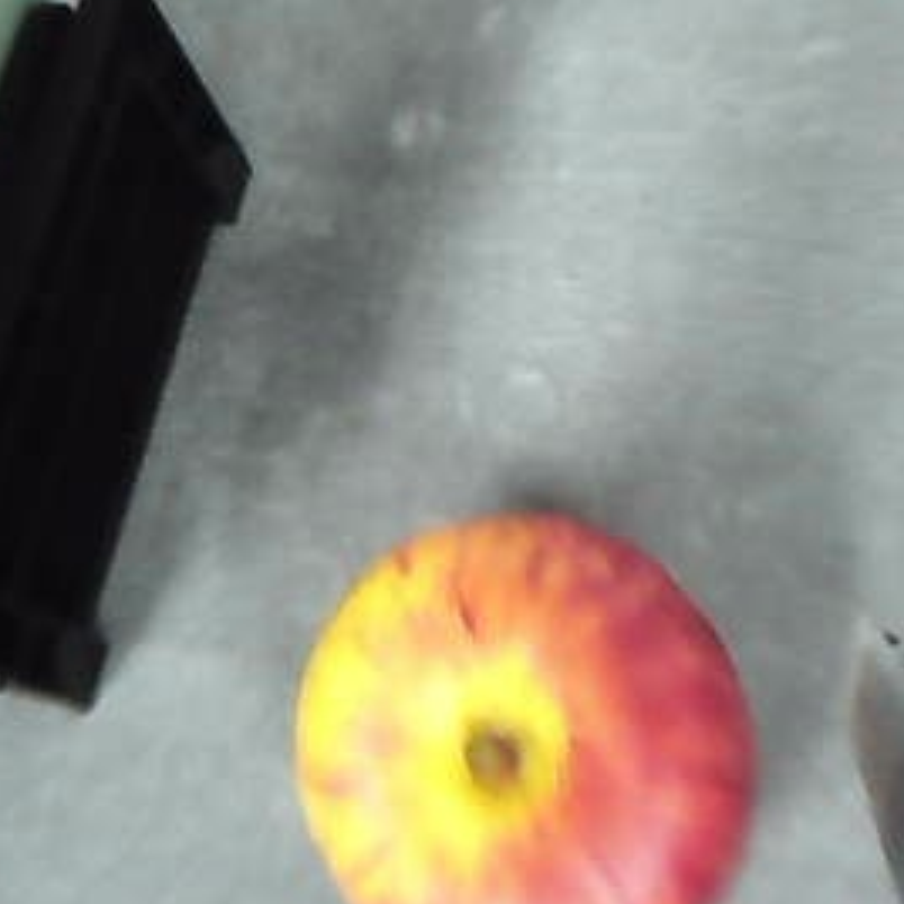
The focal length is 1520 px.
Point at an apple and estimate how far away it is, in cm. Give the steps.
Location: (521, 737)
Endpoints: (324, 852), (725, 651)
Size in pixels = √((725 - 324)² + (852 - 651)²) = 449 px
Physical size ≈ 6.6 cm
Depth = focal length × physical size / size in pixels = 1520 × 6.6 / 449 = 22.3 cm
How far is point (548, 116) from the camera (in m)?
0.320
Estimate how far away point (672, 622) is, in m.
0.222
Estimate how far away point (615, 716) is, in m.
0.216
